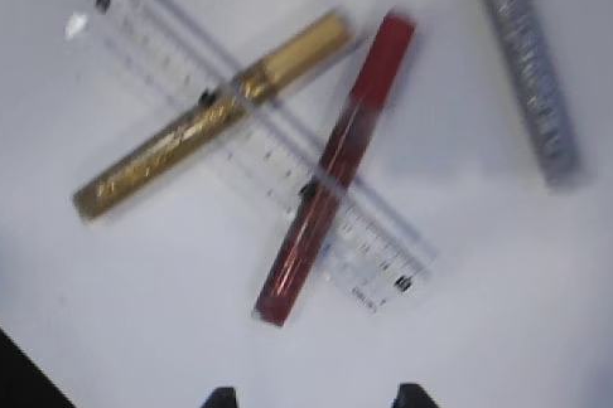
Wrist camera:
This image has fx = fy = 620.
- If the photo were cut along a vertical line running between the gold glue pen located at (208, 115) and the silver glue pen located at (532, 83), which piece would hold the silver glue pen located at (532, 83), the right or left one?
= right
- To set a sponge in the same half of the image as the gold glue pen located at (208, 115), should the robot put it in the left or right half?
= left
